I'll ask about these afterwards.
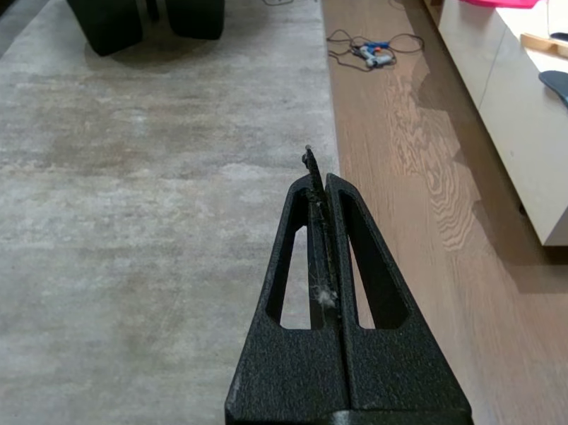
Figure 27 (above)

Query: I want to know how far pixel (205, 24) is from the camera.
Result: approx. 6.6 ft
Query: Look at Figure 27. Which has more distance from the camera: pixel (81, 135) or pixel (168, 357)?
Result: pixel (81, 135)
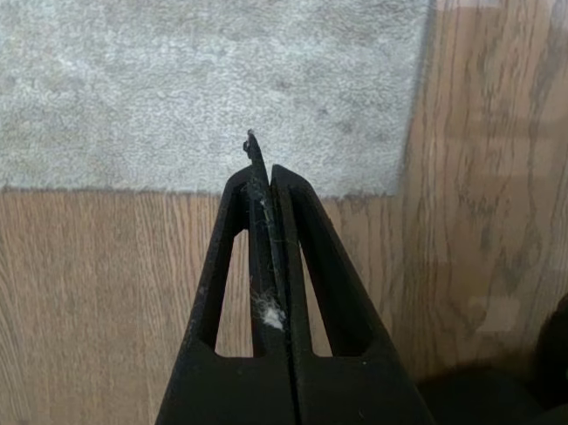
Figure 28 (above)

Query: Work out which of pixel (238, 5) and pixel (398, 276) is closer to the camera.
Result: pixel (238, 5)
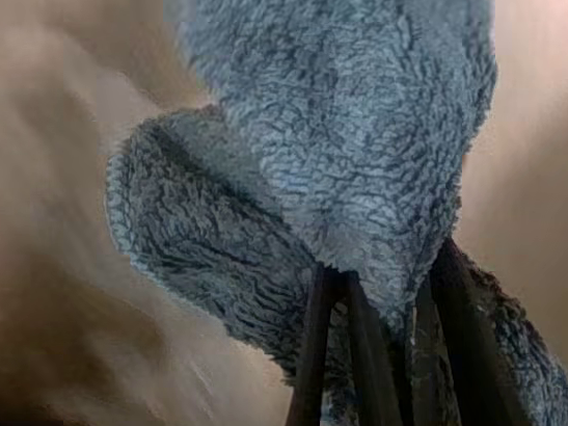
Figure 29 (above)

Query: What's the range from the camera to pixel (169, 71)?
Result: approx. 1.4 ft
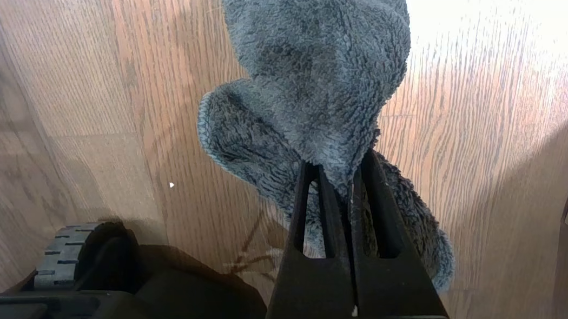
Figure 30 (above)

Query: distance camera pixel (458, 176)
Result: approx. 1.6 ft
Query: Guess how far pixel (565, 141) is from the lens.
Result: approx. 1.5 ft
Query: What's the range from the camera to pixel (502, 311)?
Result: approx. 1.9 ft
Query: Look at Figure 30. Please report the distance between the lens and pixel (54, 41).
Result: approx. 1.5 ft
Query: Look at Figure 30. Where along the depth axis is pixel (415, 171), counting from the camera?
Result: approx. 1.6 ft
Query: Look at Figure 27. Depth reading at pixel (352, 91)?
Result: approx. 5.8 ft
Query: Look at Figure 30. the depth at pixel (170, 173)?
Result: approx. 1.7 ft
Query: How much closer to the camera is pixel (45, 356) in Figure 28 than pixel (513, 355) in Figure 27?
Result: 1.6 ft
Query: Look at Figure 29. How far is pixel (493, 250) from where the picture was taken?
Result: approx. 1.8 ft
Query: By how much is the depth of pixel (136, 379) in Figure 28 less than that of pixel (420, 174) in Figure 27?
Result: 2.9 ft
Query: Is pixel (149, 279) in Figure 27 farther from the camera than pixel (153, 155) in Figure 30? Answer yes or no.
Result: yes
